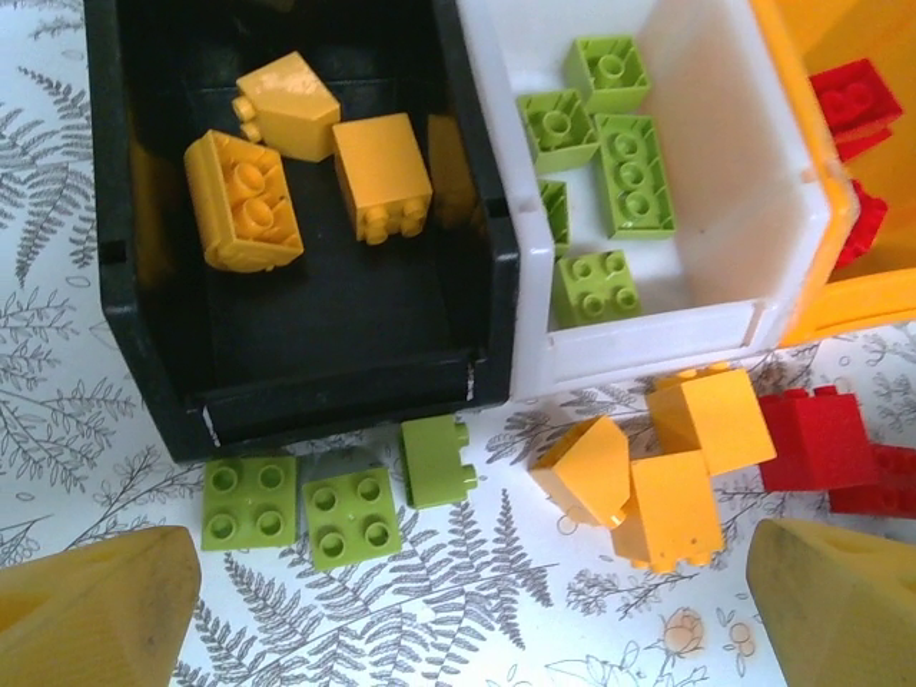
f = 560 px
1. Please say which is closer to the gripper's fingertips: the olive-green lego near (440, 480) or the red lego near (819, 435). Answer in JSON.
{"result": "olive-green lego"}
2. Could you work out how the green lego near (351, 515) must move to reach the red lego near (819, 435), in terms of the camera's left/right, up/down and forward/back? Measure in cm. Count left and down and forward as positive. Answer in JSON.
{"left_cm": -18.9, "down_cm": -2.4, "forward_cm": 2.9}
